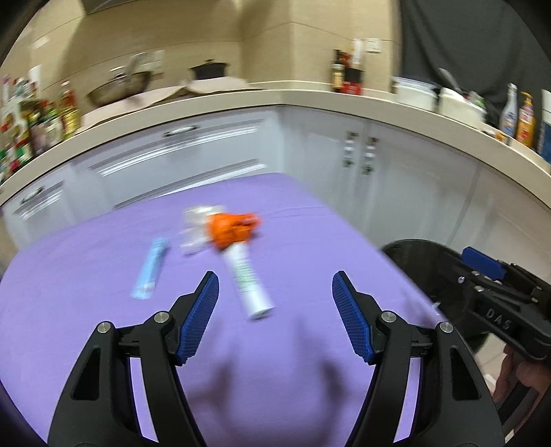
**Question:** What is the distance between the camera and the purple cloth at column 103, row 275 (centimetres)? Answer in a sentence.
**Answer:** The purple cloth at column 103, row 275 is at a depth of 21.0cm.

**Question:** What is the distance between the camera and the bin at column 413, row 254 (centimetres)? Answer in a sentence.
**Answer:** The bin at column 413, row 254 is at a depth of 37.2cm.

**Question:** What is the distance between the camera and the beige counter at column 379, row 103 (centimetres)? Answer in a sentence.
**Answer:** The beige counter at column 379, row 103 is at a depth of 44.4cm.

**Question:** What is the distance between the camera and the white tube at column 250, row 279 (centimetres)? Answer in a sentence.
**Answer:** The white tube at column 250, row 279 is at a depth of 20.3cm.

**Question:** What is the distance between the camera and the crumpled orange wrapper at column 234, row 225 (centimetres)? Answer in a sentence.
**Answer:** The crumpled orange wrapper at column 234, row 225 is at a depth of 24.2cm.

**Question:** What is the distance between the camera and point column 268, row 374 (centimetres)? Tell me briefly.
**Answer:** Point column 268, row 374 is at a depth of 13.8cm.

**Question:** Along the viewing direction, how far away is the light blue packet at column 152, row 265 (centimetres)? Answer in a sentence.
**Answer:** From the lens, the light blue packet at column 152, row 265 is about 21.9cm away.

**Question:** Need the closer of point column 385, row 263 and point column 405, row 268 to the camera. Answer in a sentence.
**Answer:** Of point column 385, row 263 and point column 405, row 268, the camera is closer to point column 385, row 263.

